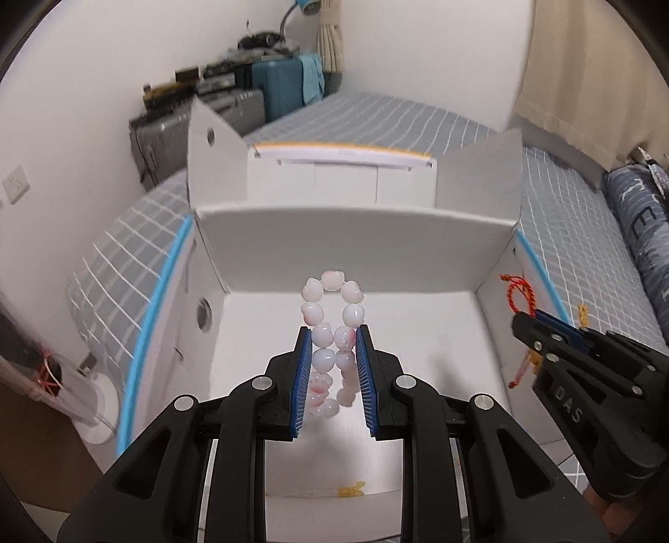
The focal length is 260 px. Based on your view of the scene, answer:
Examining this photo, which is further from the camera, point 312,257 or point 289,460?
point 312,257

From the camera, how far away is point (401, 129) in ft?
2.588

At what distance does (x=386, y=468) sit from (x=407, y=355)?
0.121m

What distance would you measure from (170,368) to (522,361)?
12.93 inches

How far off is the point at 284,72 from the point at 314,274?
0.914 meters

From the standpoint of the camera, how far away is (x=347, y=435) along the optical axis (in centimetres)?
20.1

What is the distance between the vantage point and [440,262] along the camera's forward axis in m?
0.267

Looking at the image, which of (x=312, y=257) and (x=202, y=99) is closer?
(x=312, y=257)

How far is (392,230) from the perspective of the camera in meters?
0.232

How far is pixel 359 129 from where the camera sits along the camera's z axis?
75.9cm

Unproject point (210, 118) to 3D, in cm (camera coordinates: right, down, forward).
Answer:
(-13.5, -17.2, 22.3)

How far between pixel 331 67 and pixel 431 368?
4.005 ft

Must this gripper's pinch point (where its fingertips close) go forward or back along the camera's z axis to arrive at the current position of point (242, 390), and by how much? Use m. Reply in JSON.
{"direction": "back", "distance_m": 0.060}

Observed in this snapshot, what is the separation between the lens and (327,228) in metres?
0.227

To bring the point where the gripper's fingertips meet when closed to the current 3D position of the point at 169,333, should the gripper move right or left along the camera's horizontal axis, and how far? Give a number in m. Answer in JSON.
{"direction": "left", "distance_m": 0.117}

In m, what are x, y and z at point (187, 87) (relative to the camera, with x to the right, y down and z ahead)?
(-0.487, -0.626, 0.585)

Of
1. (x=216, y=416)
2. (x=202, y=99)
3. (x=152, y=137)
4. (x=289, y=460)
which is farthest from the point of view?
(x=202, y=99)

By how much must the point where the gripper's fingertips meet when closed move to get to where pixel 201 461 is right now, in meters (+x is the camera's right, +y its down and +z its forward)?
(-0.037, 0.019, -0.079)

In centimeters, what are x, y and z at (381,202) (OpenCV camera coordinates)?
(8.6, -12.6, 43.4)

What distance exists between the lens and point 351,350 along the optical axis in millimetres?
121

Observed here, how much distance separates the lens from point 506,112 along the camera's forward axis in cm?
77.4

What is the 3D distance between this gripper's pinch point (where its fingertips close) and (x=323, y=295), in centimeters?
2.6

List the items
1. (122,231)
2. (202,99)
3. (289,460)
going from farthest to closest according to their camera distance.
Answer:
1. (202,99)
2. (122,231)
3. (289,460)

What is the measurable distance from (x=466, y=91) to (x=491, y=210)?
0.986m

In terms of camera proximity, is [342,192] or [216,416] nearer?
[216,416]

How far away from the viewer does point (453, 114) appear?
89.4 centimetres

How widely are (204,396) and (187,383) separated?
3.7 cm
